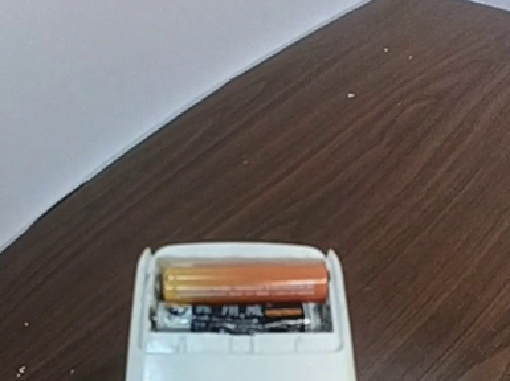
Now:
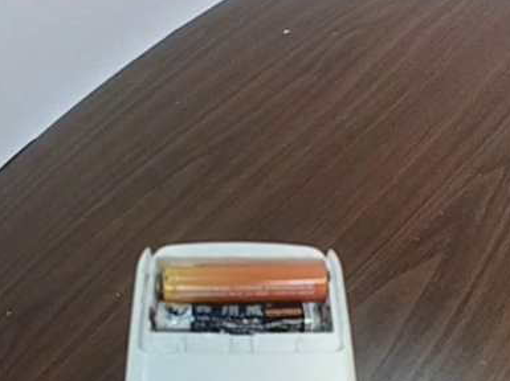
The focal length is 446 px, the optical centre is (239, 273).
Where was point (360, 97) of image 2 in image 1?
[433, 176]
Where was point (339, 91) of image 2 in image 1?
[412, 168]
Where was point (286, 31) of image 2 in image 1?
[351, 94]
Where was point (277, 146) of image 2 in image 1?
[356, 222]
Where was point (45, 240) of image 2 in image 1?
[111, 296]
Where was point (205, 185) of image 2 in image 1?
hidden
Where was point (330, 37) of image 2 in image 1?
[397, 106]
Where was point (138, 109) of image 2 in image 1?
[203, 163]
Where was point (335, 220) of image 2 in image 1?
[418, 306]
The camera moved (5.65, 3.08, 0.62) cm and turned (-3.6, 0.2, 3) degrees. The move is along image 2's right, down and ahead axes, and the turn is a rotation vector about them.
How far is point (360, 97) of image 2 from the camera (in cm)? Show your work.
In image 1: (433, 176)
Lens distortion: too large to triangulate
Depth ≈ 32.2 cm
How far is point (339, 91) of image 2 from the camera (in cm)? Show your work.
In image 1: (412, 168)
Lens distortion: too large to triangulate
Depth ≈ 33.4 cm
